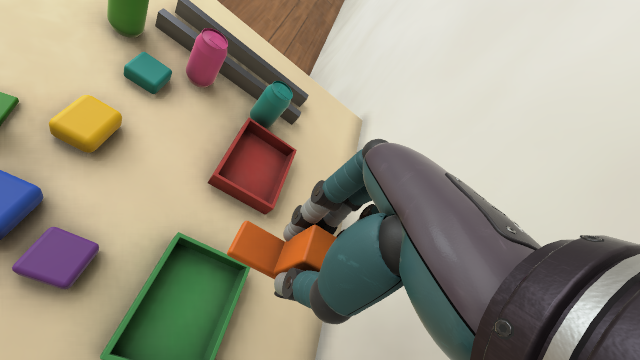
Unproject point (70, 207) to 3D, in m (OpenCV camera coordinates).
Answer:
(-0.271, 0.030, 0.296)

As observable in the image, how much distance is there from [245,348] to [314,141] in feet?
1.259

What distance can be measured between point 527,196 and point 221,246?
366 mm

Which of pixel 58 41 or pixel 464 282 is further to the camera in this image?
pixel 58 41

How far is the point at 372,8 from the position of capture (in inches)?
56.97

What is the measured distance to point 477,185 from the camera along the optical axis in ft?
1.067

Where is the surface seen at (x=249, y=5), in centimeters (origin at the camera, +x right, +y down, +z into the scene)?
(-49.9, -123.5, 192.5)

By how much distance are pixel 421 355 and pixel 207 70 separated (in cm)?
46.7

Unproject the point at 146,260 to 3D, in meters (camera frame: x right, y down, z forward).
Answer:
(-0.202, 0.094, 0.317)

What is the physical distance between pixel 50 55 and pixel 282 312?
1.482ft

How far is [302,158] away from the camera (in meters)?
0.534

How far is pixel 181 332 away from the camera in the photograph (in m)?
0.306

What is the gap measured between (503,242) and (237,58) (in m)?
0.564

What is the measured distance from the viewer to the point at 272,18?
2.029 meters

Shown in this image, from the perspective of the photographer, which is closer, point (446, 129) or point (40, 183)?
point (40, 183)

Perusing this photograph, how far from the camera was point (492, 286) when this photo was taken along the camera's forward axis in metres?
0.066

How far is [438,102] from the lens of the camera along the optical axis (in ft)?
1.588

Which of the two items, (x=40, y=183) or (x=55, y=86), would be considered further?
(x=55, y=86)

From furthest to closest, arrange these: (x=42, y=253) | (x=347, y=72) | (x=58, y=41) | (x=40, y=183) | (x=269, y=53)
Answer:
(x=347, y=72), (x=269, y=53), (x=58, y=41), (x=40, y=183), (x=42, y=253)

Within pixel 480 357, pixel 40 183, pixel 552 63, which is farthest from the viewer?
pixel 552 63

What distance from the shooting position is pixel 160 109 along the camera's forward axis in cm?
40.1

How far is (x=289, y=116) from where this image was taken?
537 millimetres
